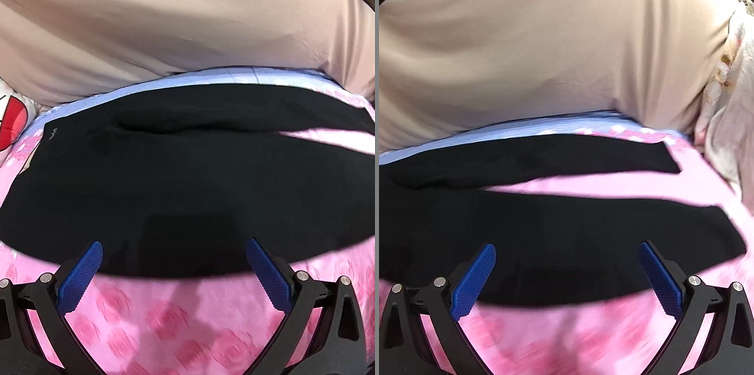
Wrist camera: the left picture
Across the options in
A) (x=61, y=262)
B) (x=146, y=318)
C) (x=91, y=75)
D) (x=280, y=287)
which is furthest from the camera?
(x=91, y=75)

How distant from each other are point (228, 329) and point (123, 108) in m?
0.302

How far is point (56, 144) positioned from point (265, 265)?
379 mm

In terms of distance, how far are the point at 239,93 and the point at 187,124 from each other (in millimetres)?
143

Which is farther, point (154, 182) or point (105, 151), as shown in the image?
point (105, 151)

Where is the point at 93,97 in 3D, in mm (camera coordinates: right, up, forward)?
(-264, 262, 409)

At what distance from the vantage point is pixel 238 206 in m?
0.175

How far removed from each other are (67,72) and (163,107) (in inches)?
13.39

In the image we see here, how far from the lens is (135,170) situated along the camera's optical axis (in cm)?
21.0

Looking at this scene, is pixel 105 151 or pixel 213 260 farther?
pixel 105 151

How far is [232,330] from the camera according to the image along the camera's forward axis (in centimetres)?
11.2

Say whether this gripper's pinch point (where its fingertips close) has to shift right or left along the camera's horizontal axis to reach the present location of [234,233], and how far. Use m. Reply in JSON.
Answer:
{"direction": "right", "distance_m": 0.055}

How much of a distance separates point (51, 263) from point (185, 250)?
0.168m

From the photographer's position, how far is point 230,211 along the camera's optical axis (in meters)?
0.173

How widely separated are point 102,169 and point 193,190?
0.126m

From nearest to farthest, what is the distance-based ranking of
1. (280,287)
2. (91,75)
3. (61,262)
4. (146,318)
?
(280,287), (146,318), (61,262), (91,75)

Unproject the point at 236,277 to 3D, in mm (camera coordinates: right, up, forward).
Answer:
(45, -81, 141)

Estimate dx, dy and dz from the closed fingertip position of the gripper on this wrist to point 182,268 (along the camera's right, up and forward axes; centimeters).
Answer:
(0.7, -3.8, 1.9)

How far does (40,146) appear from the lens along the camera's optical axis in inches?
11.63

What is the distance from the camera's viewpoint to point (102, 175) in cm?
21.2

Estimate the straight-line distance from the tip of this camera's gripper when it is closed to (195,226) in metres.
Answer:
0.042

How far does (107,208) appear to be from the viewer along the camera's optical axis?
186 millimetres

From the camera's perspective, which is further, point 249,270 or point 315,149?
point 315,149

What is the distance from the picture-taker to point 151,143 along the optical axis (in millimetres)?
230

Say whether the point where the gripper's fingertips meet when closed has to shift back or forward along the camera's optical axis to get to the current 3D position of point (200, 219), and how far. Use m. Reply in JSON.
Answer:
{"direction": "forward", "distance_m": 0.041}

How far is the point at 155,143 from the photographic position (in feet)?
0.752

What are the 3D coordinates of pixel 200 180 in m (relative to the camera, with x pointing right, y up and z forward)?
(0.014, 0.008, 0.195)
